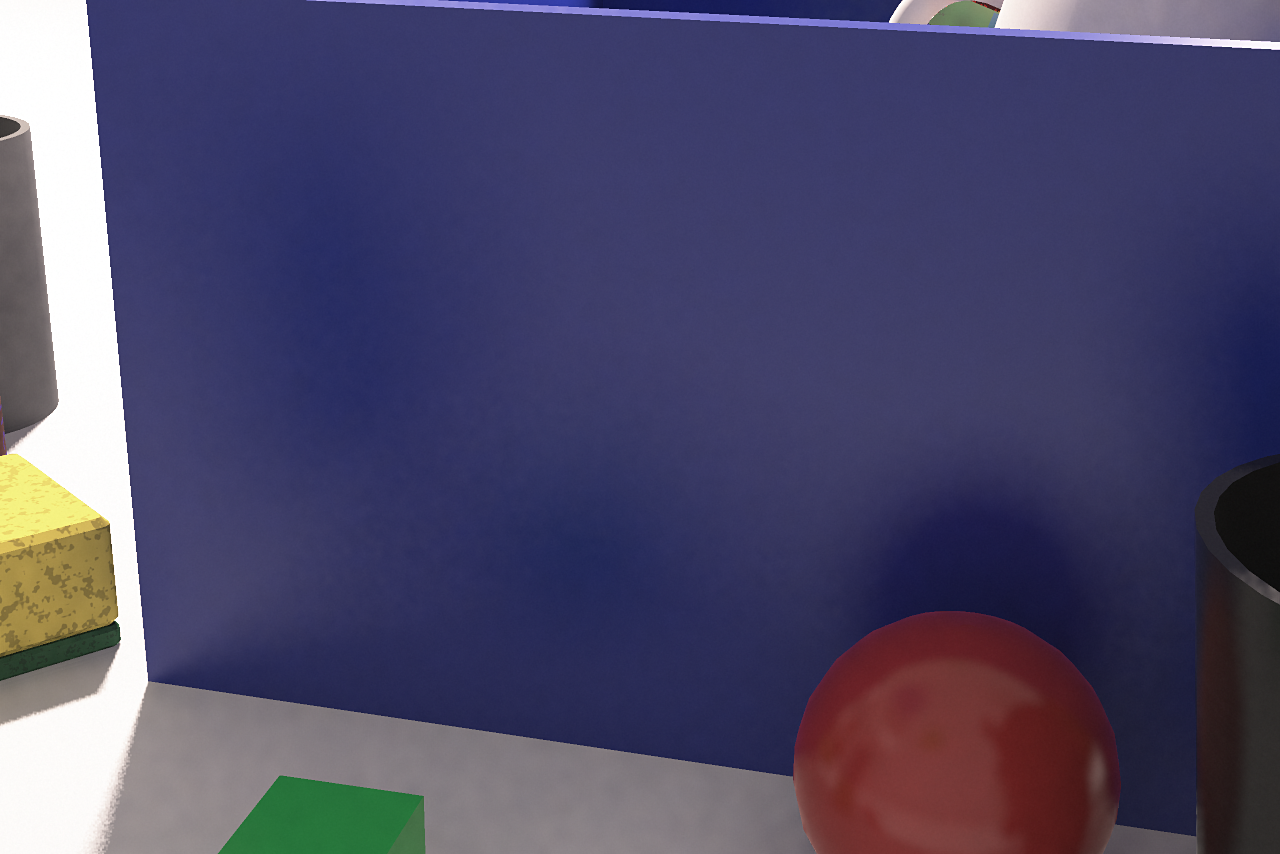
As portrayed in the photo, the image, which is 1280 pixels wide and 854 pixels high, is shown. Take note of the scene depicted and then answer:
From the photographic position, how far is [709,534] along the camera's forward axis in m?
0.387

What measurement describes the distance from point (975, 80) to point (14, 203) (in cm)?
36.7

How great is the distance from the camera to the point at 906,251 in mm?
355

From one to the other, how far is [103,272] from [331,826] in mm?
521

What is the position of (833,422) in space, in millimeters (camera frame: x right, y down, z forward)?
(41, -1, 371)

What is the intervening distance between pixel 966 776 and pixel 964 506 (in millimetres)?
73

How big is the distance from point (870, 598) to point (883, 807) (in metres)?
0.071

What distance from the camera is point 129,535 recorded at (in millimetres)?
523

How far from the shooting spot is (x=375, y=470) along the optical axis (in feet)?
1.322

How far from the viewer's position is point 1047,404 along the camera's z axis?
35.9 centimetres

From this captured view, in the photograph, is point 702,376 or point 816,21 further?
point 702,376

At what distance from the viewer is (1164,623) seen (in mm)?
368

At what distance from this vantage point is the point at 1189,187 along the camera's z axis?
33.7 cm

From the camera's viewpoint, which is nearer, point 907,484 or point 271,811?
point 271,811

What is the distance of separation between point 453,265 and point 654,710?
113 millimetres

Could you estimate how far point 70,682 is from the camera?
438mm

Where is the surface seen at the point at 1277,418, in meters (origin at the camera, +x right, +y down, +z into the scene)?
(0.127, -0.002, 0.348)

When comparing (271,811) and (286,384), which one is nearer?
(271,811)

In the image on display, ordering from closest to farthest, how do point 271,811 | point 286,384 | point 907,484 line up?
point 271,811 < point 907,484 < point 286,384

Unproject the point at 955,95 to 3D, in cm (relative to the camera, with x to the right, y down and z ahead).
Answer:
(6.2, -6.5, 34.2)

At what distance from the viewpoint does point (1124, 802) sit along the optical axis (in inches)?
15.14

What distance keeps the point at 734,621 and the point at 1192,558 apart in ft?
0.327

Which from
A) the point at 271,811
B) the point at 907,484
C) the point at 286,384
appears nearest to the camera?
the point at 271,811
